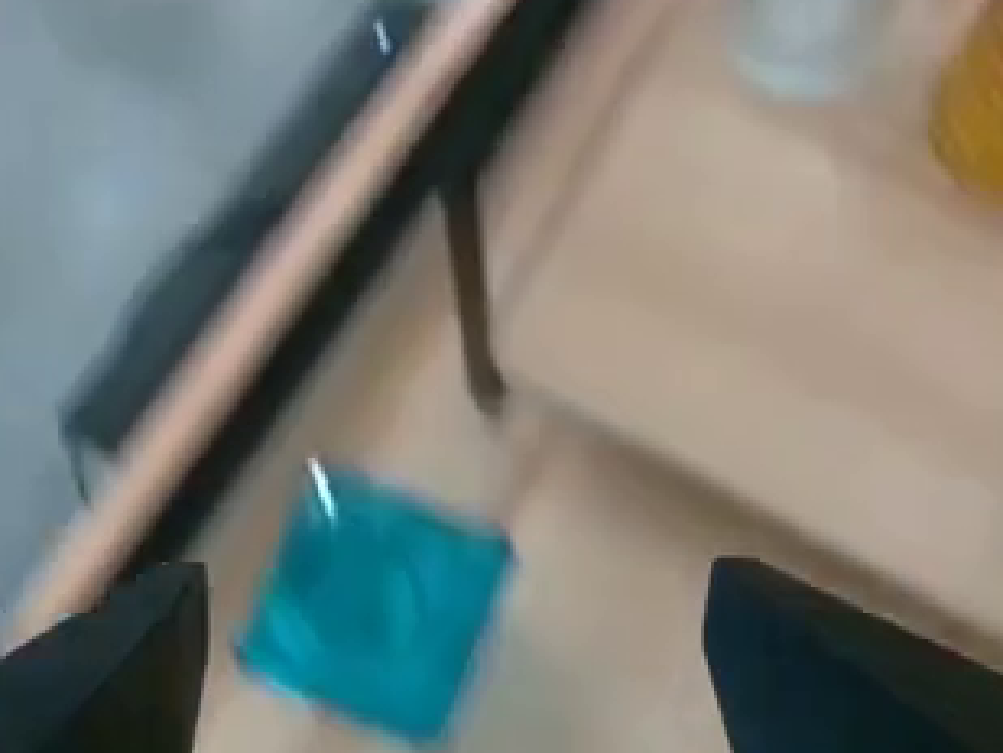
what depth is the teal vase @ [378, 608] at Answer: 309 millimetres.
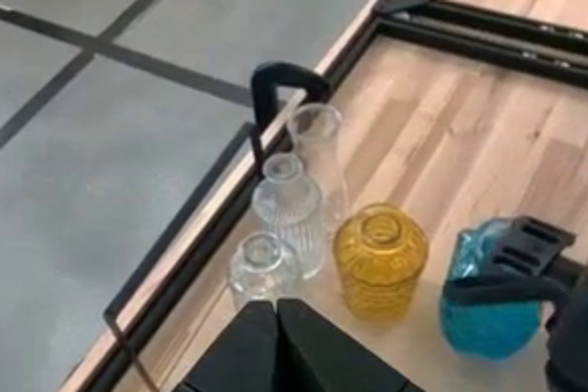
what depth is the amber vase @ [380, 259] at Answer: 488 millimetres.
